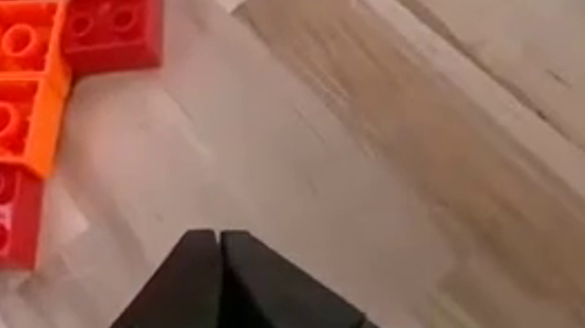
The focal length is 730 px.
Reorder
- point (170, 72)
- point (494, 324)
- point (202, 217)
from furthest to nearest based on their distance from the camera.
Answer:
point (170, 72)
point (202, 217)
point (494, 324)

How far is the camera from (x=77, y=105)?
0.26 metres

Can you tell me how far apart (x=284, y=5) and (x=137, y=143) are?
7.4cm

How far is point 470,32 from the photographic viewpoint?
9.97 inches

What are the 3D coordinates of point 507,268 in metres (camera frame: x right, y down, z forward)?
(0.061, 0.030, 0.226)

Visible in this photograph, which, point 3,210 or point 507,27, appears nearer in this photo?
point 3,210

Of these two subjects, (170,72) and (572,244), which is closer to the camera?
(572,244)

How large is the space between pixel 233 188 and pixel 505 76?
0.09 meters

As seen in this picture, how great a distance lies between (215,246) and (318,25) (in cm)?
17.4

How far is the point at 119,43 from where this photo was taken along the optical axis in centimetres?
24.9

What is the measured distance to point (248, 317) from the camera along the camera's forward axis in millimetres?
83

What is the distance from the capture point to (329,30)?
0.26 m

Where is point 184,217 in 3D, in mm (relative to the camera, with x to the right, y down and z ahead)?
(-37, 18, 242)

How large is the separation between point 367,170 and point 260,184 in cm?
3.5

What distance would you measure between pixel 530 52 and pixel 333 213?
0.268ft

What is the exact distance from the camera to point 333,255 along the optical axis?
0.23 metres

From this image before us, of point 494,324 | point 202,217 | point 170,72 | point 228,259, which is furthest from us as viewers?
point 170,72

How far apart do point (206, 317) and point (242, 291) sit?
10 millimetres

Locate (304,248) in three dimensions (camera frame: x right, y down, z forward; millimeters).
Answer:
(3, 27, 234)

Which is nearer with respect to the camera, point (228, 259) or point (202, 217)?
point (228, 259)

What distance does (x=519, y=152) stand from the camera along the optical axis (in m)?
0.24

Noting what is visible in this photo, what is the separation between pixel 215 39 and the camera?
265mm

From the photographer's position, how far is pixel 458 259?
0.750 feet
